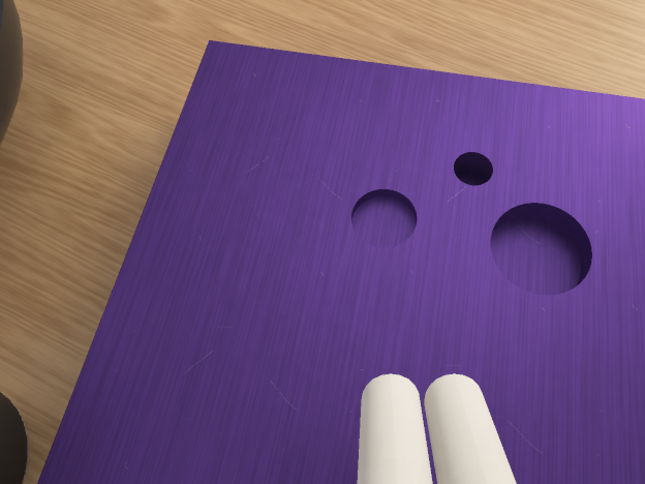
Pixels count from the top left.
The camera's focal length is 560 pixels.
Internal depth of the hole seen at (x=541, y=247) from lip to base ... 0.5 inches
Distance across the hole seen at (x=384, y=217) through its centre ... 1.0 inches
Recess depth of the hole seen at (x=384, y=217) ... 0.2 inches
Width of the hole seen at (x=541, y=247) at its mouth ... 1.5 inches
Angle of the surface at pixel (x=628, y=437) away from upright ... 90 degrees
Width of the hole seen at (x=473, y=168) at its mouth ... 0.6 inches
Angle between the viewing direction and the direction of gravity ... 25 degrees
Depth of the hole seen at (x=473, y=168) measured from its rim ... 0.6 inches
